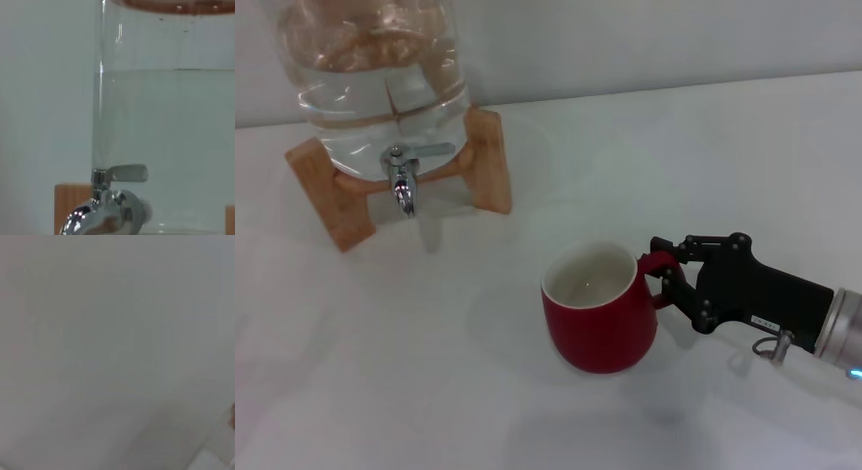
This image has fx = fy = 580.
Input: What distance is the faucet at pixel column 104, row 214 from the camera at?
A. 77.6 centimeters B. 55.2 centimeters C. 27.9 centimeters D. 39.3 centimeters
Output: D
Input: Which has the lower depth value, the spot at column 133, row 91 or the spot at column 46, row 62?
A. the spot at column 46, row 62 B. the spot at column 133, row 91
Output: B
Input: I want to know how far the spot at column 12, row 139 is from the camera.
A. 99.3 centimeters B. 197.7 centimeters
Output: A
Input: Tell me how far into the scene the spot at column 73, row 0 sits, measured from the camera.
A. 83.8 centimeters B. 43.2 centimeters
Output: A
